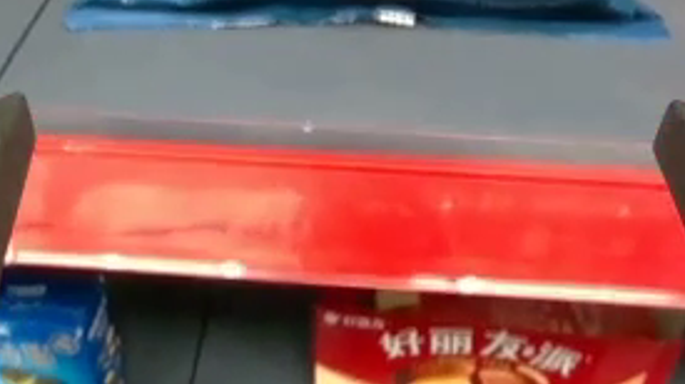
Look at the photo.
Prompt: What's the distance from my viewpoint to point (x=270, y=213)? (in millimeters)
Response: About 250 millimeters

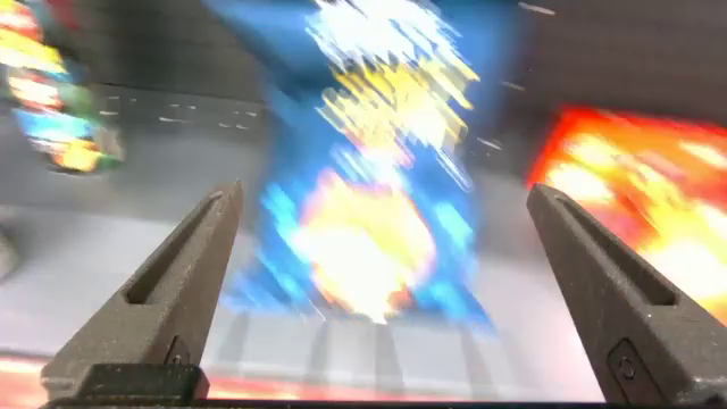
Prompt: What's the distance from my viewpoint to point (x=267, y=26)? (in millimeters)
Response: About 246 millimeters

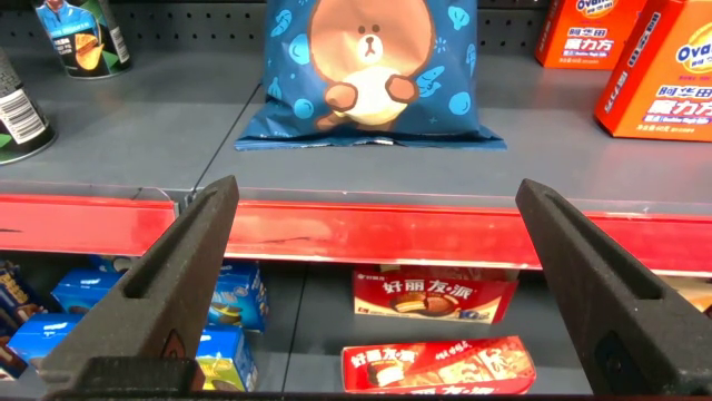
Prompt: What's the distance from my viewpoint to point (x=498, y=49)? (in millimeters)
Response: About 472 millimeters

